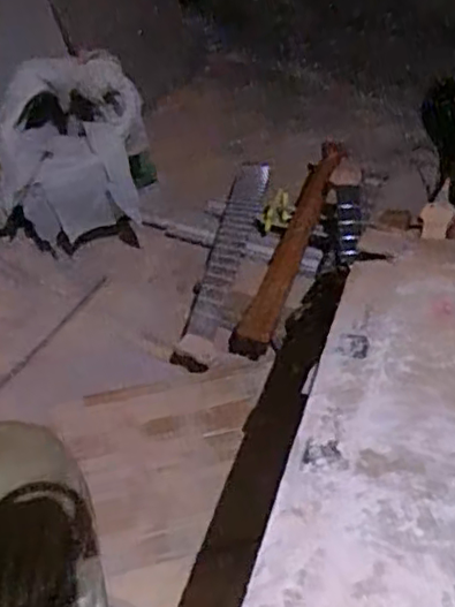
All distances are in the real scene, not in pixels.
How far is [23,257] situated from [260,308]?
1.586 feet

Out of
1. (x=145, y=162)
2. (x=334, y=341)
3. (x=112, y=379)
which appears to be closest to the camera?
(x=334, y=341)

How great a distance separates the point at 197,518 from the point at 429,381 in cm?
47.7

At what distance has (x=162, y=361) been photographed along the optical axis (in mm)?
1277

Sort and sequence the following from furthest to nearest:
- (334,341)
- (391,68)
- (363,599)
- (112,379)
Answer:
(391,68) → (112,379) → (334,341) → (363,599)

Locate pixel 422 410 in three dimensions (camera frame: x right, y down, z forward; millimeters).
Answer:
(205, 114, 742)

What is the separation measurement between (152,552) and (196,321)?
416 mm

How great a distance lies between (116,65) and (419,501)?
0.96 metres

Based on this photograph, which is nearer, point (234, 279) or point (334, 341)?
point (334, 341)

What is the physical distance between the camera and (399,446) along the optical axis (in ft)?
2.33

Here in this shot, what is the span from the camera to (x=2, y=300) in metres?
1.33

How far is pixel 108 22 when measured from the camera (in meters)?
1.23

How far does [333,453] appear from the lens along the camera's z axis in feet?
2.32

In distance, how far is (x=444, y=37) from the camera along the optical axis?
57.99 inches

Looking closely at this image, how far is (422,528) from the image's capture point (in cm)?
65.2

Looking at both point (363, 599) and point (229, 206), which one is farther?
point (229, 206)

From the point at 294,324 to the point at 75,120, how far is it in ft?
1.84

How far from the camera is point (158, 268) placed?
141.8cm

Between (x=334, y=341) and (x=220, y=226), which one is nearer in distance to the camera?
(x=334, y=341)

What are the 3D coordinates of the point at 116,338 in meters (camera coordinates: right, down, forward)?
(-0.205, 0.065, 1.318)

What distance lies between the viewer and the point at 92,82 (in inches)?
52.09

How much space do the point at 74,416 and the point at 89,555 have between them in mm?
686

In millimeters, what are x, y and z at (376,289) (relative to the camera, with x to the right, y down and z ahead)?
(180, -16, 861)
